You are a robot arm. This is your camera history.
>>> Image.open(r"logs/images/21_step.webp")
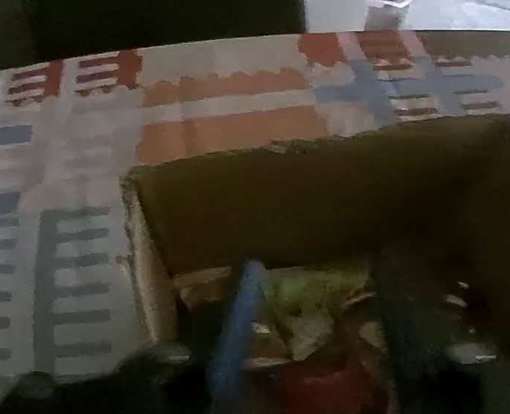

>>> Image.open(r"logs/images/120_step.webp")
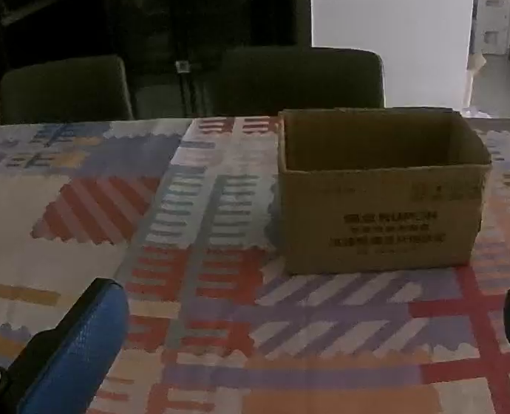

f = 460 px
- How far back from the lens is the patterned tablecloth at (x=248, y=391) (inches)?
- 16.6 inches
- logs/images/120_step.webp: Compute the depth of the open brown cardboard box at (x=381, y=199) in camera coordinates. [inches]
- 18.2 inches
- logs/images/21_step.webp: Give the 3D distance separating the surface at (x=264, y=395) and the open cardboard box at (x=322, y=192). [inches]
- 5.7 inches
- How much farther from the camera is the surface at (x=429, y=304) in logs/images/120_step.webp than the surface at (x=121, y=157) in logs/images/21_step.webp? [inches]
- 2.6 inches
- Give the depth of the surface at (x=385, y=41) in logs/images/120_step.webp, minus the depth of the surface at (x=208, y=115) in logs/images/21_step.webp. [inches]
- 41.7 inches
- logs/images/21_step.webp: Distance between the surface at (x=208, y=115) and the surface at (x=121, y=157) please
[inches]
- 3.8 inches
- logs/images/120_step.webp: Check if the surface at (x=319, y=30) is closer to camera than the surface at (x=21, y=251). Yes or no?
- no
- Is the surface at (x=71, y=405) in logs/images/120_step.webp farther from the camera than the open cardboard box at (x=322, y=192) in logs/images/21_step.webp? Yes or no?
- no
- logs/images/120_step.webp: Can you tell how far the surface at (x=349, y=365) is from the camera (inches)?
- 17.0 inches
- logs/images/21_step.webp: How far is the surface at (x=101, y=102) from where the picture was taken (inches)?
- 17.9 inches
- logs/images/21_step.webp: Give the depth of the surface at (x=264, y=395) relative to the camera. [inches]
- 11.5 inches
